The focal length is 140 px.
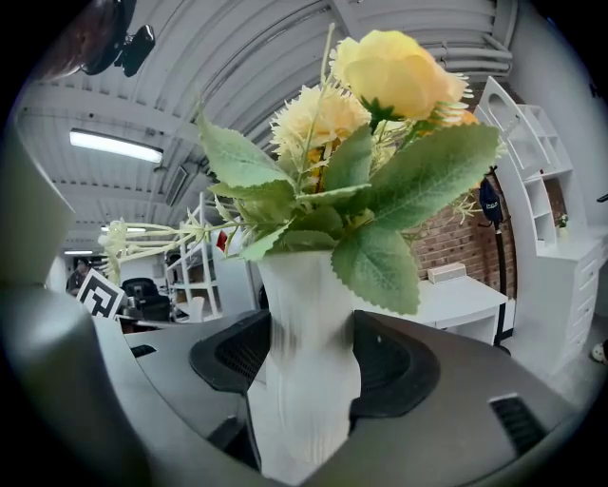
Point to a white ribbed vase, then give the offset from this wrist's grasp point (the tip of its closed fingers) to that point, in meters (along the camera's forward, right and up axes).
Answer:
[304, 361], offset (-0.030, 0.005, -0.024)

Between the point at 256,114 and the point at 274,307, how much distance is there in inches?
82.87

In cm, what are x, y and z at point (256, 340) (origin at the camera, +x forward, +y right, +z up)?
(7.4, -3.0, -5.9)

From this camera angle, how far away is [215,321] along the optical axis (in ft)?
0.213

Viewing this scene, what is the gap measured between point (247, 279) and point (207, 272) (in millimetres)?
573

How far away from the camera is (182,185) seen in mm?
1819

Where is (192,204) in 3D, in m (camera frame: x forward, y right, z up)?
(2.331, -2.256, 0.726)

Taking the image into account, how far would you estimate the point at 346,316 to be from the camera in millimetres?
84

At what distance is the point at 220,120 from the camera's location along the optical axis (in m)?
1.279

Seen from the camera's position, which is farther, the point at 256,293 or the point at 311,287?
the point at 256,293

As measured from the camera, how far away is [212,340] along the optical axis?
1.89 inches

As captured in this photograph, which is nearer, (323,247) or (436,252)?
(323,247)

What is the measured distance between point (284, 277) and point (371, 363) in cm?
7.2

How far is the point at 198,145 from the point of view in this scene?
1505mm

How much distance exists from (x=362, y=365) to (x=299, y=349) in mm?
41

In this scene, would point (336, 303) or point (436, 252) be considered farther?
point (436, 252)

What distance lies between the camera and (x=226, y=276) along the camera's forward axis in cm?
113.3

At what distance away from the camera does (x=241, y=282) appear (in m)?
1.037

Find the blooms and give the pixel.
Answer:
(397, 76)
